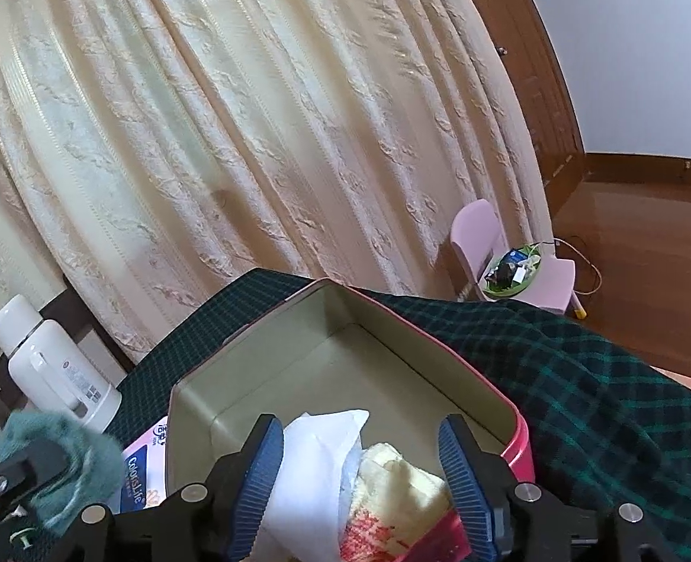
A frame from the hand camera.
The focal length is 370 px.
[request] Report the point-to-point distance between the green plaid counter cover at (598, 385) and the yellow towel at (403, 479).
[reply] roughly 11.4 cm
[request] Work out whether the white folded tissue cloth at (314, 479) or the red rectangular tin box at (338, 361) is the more distant one.
[reply] the red rectangular tin box
[request] What's the camera's distance to the green plaid counter cover at (598, 385)?
[reply] roughly 15.2 cm
[request] Need depth of the yellow towel at (403, 479) from the camera.
[reply] roughly 14.5 cm
[request] quick check: pixel (135, 326) or pixel (290, 136) closer to cam?
[reply] pixel (135, 326)
